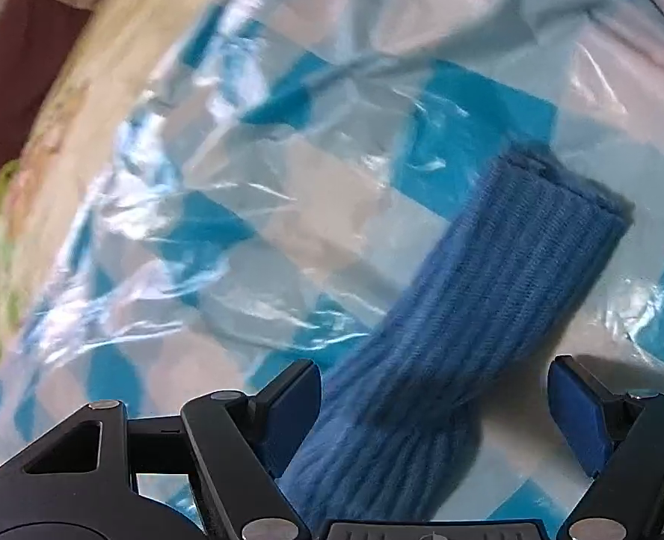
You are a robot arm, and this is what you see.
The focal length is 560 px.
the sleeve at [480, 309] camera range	15.3 centimeters
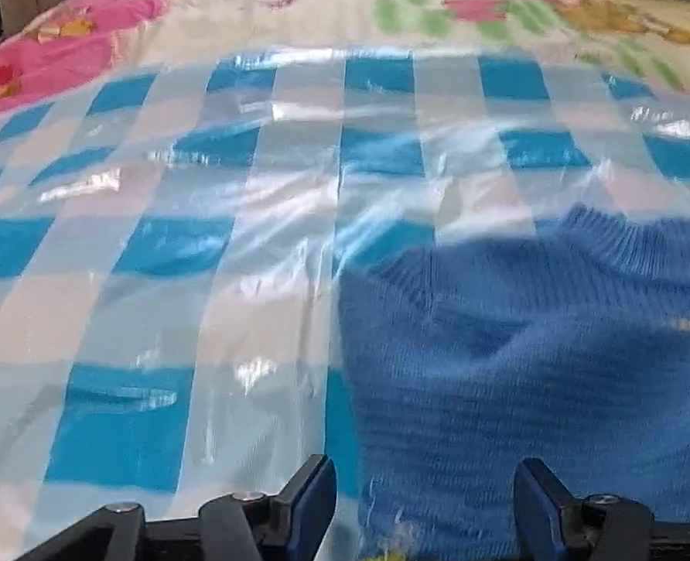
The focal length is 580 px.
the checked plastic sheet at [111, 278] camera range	26.6 centimeters
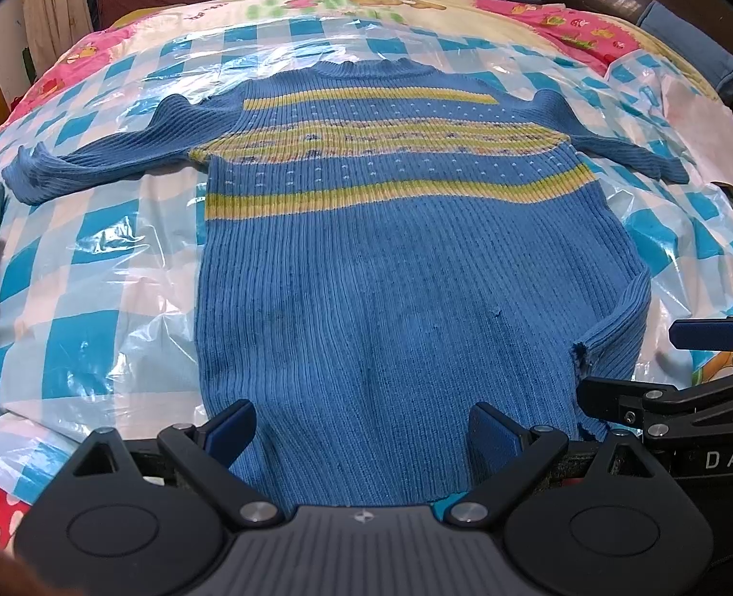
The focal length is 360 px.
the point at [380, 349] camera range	18.2 centimeters
